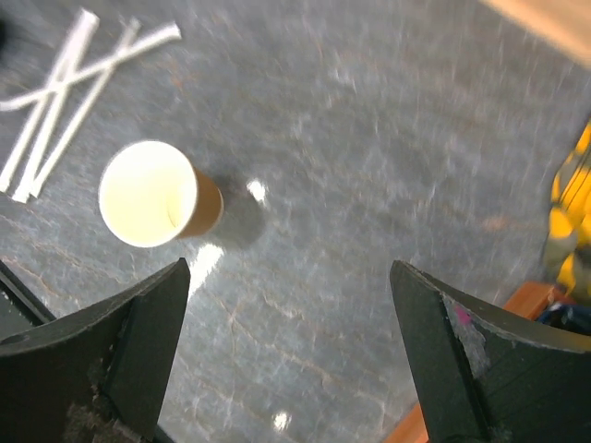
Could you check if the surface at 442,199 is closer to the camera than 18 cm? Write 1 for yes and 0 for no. 0
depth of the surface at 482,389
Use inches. about 3.1 in
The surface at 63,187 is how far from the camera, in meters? about 0.422 m
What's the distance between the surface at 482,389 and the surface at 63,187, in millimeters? about 471 mm
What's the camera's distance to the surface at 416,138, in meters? about 0.350 m
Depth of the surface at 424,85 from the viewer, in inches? about 13.9 in
